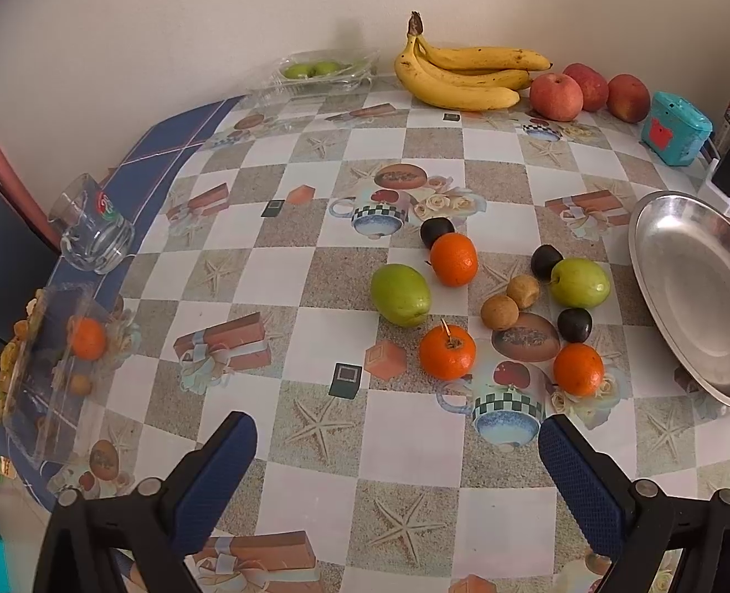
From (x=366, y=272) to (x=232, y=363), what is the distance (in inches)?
5.23

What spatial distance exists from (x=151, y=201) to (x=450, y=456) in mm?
487

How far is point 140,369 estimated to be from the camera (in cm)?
27.0

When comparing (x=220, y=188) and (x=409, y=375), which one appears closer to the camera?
(x=409, y=375)

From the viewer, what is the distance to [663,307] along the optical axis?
21.2 centimetres

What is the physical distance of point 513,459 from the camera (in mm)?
186

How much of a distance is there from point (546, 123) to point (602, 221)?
0.576ft

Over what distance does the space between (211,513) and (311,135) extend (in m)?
0.42

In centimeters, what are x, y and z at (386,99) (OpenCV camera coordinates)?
(2.5, -28.4, 43.0)

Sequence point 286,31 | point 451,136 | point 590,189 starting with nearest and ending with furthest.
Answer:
point 590,189, point 451,136, point 286,31

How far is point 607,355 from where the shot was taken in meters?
0.21

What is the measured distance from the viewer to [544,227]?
0.27m

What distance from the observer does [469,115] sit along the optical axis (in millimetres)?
381

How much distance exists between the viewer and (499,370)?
219mm

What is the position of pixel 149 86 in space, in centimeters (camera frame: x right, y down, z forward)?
(-47.4, -45.4, 51.9)

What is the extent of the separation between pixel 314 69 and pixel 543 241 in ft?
1.45

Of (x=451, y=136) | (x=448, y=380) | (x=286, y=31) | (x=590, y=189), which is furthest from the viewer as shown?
(x=286, y=31)

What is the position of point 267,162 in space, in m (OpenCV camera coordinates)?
(-0.121, -0.164, 0.383)

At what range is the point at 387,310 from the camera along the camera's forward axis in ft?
0.75

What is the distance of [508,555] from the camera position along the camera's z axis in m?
0.15

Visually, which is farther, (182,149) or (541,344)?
(182,149)

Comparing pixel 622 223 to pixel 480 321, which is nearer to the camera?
pixel 480 321

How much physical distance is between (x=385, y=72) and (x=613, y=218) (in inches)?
16.71
